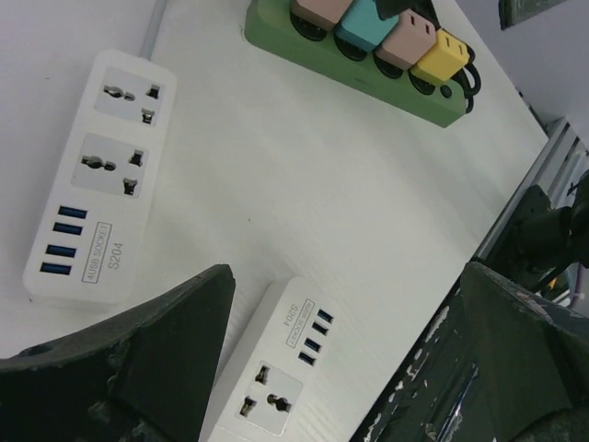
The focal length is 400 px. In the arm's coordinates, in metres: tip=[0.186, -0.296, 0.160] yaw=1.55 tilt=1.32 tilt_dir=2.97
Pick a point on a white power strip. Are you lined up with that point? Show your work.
White power strip: pixel (78, 273)
Spot straight below the gripper: (233, 323)
Offset right in the image ≈ -0.092 m
Offset up in the image ≈ 0.014 m
Image right, in the arm's axes = (cos(yaw), sin(yaw)) = (cos(1.55), sin(1.55)) = (0.021, 1.000)
Image up, in the arm's axes = (-sin(yaw), cos(yaw)) = (-1.000, 0.021)
Move = offset right * image right + offset up * image up = -0.092 * (0.021, 1.000) + 0.014 * (-1.000, 0.021) = (-0.016, -0.092) m
Target = tip + move = (0.186, -0.296) + (-0.016, -0.092) = (0.170, -0.388) m
Distance to move = sqrt((-0.016)^2 + (-0.092)^2) = 0.093 m
Lined up (within 0.02 m)? 0.093 >= 0.02, so no
